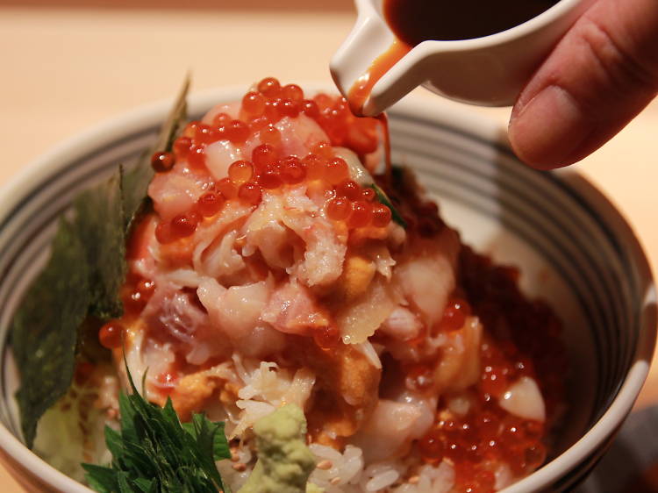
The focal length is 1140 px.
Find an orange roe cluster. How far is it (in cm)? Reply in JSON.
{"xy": [274, 160], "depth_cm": 25.7}
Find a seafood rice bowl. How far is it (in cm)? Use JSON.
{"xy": [315, 315], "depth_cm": 24.7}
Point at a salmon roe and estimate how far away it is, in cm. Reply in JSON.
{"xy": [499, 370], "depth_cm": 27.9}
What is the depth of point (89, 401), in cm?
27.9
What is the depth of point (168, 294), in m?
0.26
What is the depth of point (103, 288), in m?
0.27
